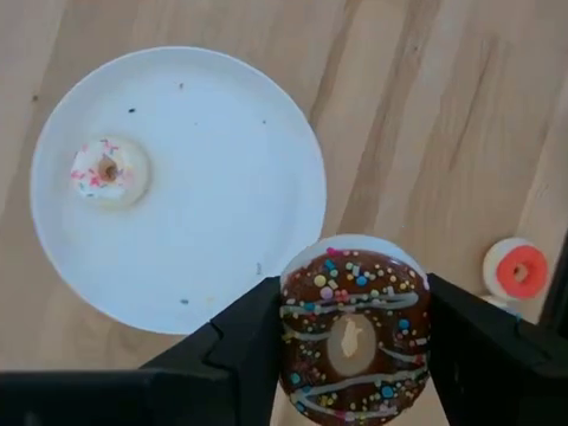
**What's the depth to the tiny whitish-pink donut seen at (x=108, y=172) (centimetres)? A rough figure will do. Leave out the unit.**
26

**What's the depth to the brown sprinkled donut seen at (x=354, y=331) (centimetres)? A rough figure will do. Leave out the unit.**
9

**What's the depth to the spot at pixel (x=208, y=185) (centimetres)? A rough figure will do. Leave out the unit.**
28

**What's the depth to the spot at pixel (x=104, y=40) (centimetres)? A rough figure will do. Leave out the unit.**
28

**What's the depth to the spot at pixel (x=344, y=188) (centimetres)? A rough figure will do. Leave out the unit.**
29

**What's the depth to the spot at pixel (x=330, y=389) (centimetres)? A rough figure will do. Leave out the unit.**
9

